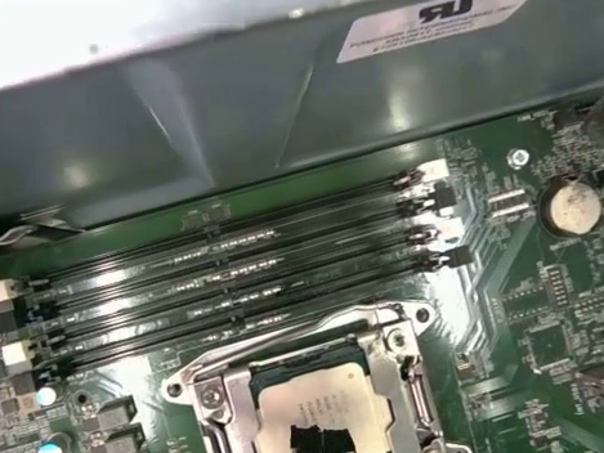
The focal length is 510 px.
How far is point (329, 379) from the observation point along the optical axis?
0.179 m

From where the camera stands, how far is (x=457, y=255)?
0.581 ft

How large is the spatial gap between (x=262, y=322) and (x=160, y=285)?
0.128 feet

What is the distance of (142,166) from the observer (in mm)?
134

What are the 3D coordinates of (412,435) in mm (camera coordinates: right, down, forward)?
(40, 76, 182)

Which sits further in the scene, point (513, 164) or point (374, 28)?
point (513, 164)

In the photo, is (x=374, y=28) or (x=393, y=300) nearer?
(x=374, y=28)

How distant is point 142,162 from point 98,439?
0.356ft

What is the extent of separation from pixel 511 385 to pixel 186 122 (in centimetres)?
16.2

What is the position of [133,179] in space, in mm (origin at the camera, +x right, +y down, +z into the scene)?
(-49, -14, 147)

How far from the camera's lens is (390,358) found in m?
0.184

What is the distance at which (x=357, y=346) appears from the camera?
183mm

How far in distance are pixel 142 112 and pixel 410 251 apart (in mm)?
122

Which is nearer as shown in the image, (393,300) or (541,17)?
(541,17)

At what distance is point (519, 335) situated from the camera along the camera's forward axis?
0.196 metres

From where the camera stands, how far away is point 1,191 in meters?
0.123

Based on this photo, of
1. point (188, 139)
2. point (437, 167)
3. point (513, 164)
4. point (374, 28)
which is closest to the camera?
point (374, 28)

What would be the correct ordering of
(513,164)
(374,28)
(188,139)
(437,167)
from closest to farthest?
(374,28) < (188,139) < (437,167) < (513,164)

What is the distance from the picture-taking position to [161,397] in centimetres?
18.0

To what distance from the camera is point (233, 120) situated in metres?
0.104

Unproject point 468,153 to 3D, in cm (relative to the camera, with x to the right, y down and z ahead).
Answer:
(6.3, -2.8, 19.7)

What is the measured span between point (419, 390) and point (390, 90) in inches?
4.57

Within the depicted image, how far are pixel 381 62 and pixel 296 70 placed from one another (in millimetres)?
18
